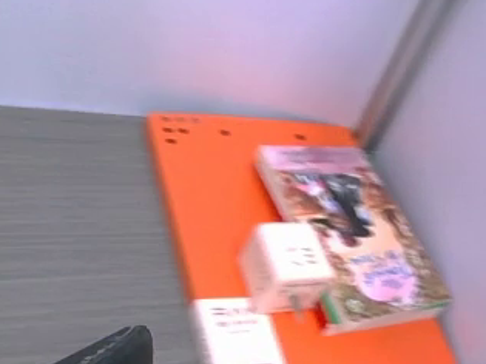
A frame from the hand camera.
If I drag the orange folder straight toward the illustrated paper booklet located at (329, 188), which way does it move in the image, right or left? -> Right.
If the orange folder is going to bump into the illustrated paper booklet by moving sideways, it has to move which way in the picture, left or right? -> Right.
